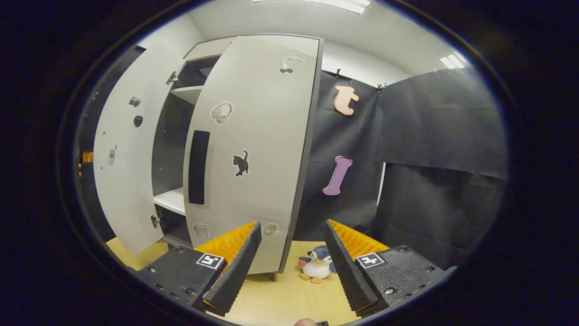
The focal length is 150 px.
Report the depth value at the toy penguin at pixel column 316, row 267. That's 46.2 cm.
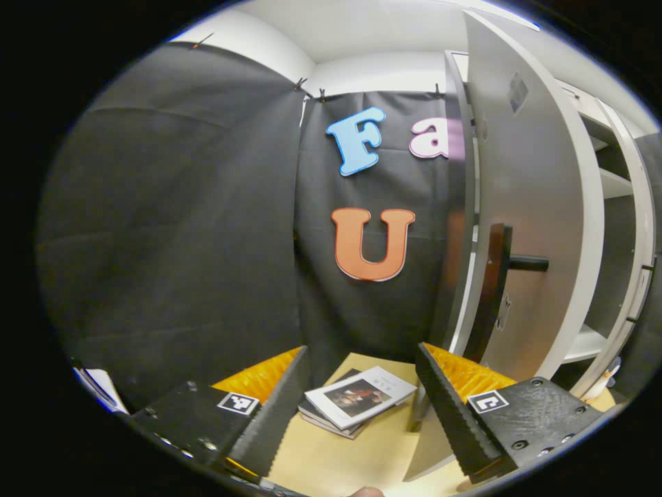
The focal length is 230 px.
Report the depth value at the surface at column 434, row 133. That's 66.4 cm.
